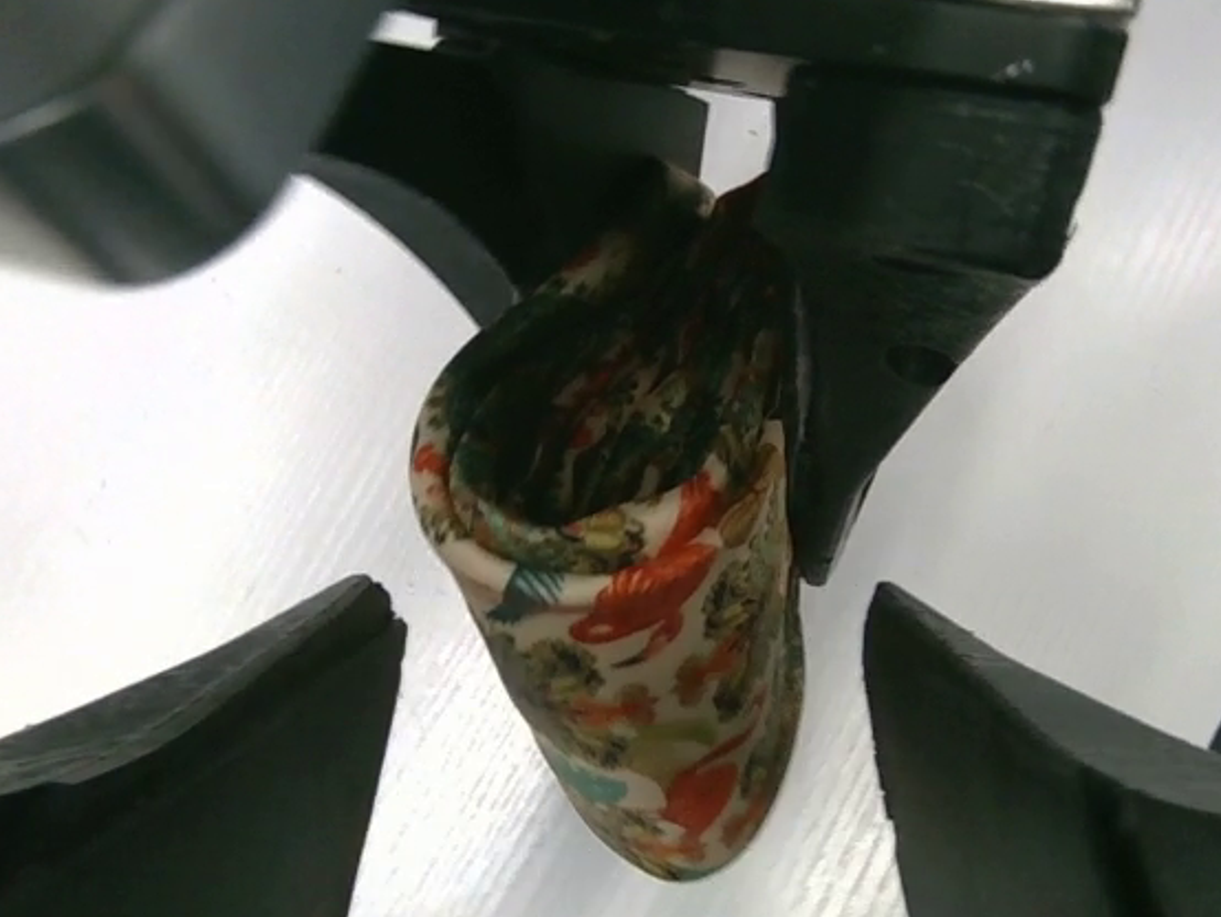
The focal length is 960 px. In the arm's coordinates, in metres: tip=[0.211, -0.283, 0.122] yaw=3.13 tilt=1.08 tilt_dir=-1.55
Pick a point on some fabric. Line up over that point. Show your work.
Fabric: at (600, 424)
Where the gripper would land: (626, 595)
Offset right in the image ≈ -0.001 m
Offset up in the image ≈ 0.021 m
Image right, in the arm's axes = (cos(yaw), sin(yaw)) = (cos(3.13), sin(3.13)) = (-1.000, 0.012)
Image up, in the arm's axes = (-sin(yaw), cos(yaw)) = (-0.012, -1.000)
Move = offset right × image right + offset up × image up = -0.001 × (-1.000, 0.012) + 0.021 × (-0.012, -1.000) = (0.001, -0.021) m
New position = tip + move = (0.211, -0.283) + (0.001, -0.021) = (0.212, -0.304) m
Distance to move = √(0.001² + (-0.021)²) = 0.021 m
Lined up before the move (within 0.02 m)? 0.021 ≥ 0.02, so no
